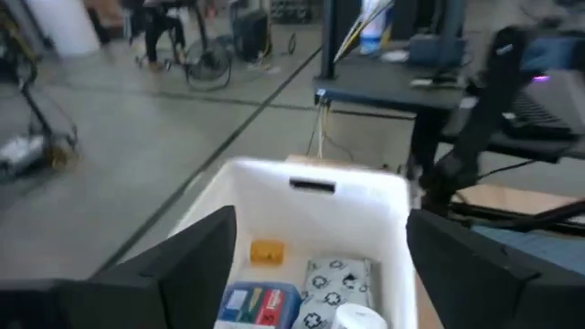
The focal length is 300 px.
Operator: Please state the horizontal and vertical adjustment that aligns the gripper's axis with the printed packet. In mm, please. Reply in plain English.
Robot: Jog 51 millimeters right and 278 millimeters down.
Operator: What's the forward offset of the printed packet from the fingertips along the tool axis in mm? Reply in plain English.
Robot: The printed packet is 288 millimeters ahead.
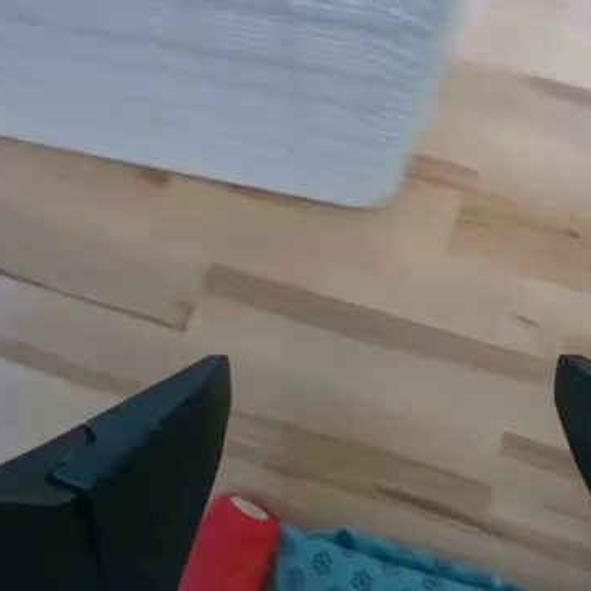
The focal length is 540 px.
Operator: Please state the horizontal and vertical adjustment that aligns the gripper's axis with the red tube at (x=224, y=542). In mm, please. Reply in plain English.
Robot: Jog 73 millimeters left and 142 millimeters down.
Operator: What's the forward offset of the red tube at (x=224, y=542) from the fingertips along the tool axis in mm? Reply in plain English.
Robot: The red tube at (x=224, y=542) is 98 millimeters ahead.
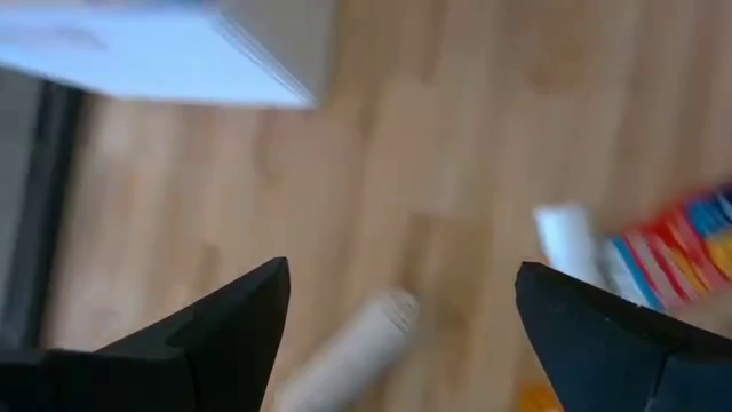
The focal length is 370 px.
Operator: Please state the horizontal and vertical adjustment that aligns the gripper's axis with the white gauze roll at (x=342, y=355). In mm, please. Reply in plain English.
Robot: Jog 36 millimeters left and 189 millimeters down.
Operator: What's the forward offset of the white gauze roll at (x=342, y=355) from the fingertips along the tool axis in mm? Reply in plain English.
Robot: The white gauze roll at (x=342, y=355) is 180 millimeters ahead.
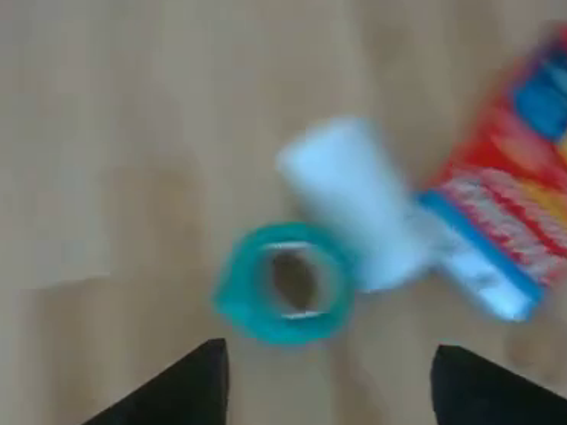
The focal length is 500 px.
Operator: Please state the horizontal and vertical adjustment that aligns the gripper's axis with the box at (x=550, y=170). In mm, please. Reply in plain English.
Robot: Jog 107 millimeters right and 25 millimeters up.
Operator: What's the forward offset of the gauze roll at (x=350, y=202) from the fingertips along the tool axis in mm? Reply in plain English.
Robot: The gauze roll at (x=350, y=202) is 96 millimeters ahead.
